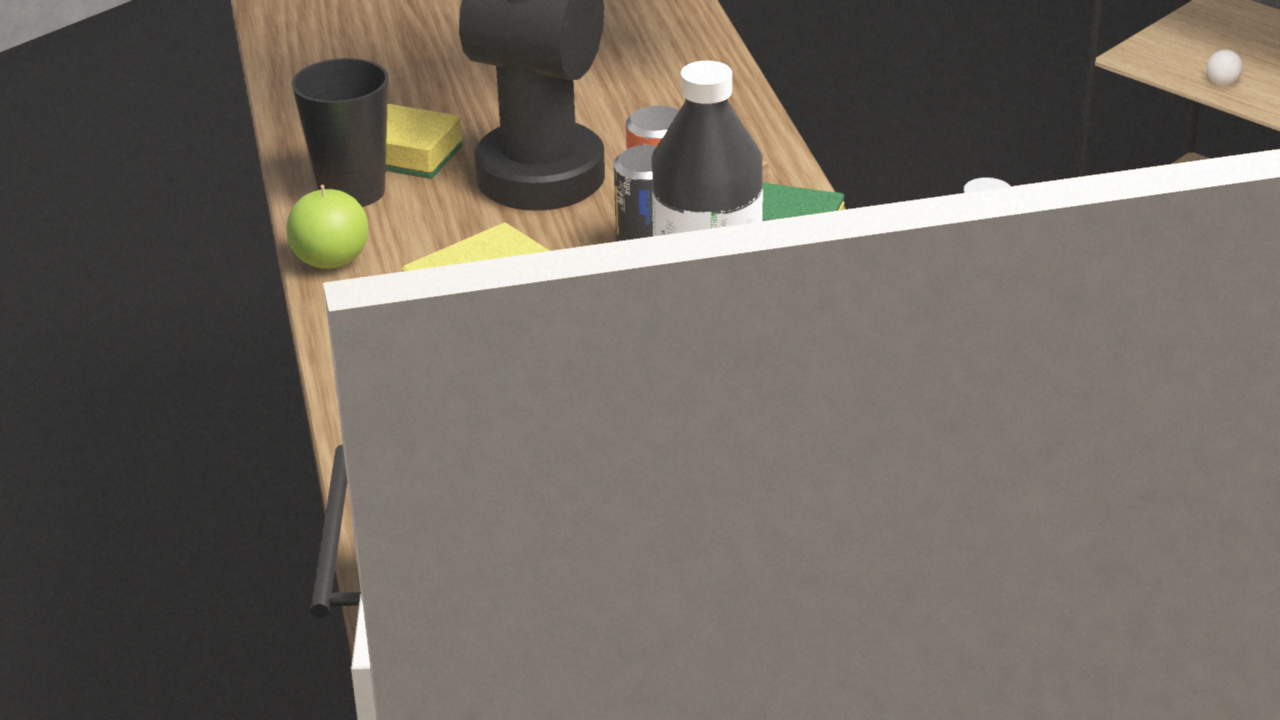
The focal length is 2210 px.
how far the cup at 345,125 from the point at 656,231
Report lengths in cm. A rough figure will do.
The cup at 345,125 and the point at 656,231 are 63cm apart.

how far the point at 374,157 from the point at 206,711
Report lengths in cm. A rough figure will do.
The point at 374,157 and the point at 206,711 are 85cm apart.

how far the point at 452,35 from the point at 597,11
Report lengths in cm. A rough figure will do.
The point at 452,35 and the point at 597,11 are 37cm apart.

